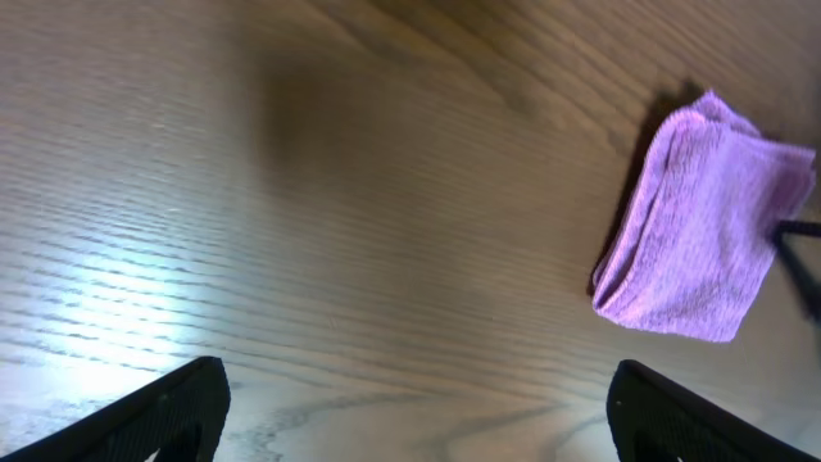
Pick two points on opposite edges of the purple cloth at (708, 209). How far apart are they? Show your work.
Real span ≈ 16.3 cm
Opposite edges: (645, 330), (753, 125)
Apparent span = √((753 − 645)² + (330 − 125)²) = 232 px
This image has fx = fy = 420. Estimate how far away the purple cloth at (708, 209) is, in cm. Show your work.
Depth = focal length × real span / apparent span = 420 × 16.3 / 232 = 29.5 cm
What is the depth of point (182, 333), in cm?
20.1
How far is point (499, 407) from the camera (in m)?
0.282
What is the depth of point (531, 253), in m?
0.265
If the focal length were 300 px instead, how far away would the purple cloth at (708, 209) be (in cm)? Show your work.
Depth = focal length × real span / apparent span = 300 × 16.3 / 232 = 21.1 cm
